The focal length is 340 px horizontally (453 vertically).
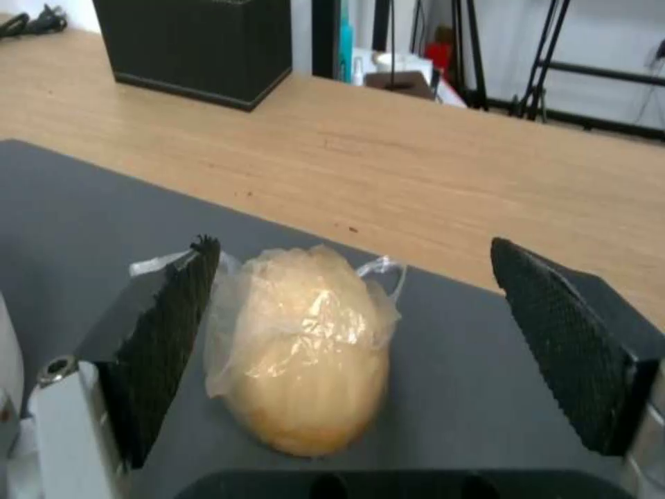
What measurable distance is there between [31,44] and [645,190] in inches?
31.30

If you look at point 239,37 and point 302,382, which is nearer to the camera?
point 302,382

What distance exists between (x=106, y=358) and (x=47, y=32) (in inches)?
26.99

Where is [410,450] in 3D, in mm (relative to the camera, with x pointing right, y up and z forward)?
(37, -74, 163)

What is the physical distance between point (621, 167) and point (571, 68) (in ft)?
6.719

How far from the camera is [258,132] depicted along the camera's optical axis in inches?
14.17

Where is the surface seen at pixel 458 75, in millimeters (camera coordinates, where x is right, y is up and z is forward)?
(812, 841, 2189)

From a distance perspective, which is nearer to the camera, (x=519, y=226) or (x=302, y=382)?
(x=302, y=382)

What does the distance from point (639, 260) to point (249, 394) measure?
0.287m

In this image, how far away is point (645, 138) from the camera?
2.165 meters

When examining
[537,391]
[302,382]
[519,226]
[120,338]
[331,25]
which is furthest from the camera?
[331,25]

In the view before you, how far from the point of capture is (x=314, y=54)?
1.978 ft

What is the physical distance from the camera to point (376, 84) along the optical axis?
0.765m

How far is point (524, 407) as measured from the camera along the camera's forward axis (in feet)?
0.579

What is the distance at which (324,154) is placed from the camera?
334mm

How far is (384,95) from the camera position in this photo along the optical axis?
1.411 ft

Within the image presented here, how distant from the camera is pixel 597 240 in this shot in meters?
0.261

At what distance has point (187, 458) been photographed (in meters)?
0.159

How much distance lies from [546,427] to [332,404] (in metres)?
0.117

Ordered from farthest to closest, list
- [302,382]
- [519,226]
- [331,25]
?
1. [331,25]
2. [519,226]
3. [302,382]

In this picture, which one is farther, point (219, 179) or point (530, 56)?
point (530, 56)

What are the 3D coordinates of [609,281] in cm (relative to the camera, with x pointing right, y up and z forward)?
(19.4, -1.8, 23.5)

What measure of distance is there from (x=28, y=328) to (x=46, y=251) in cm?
5.5
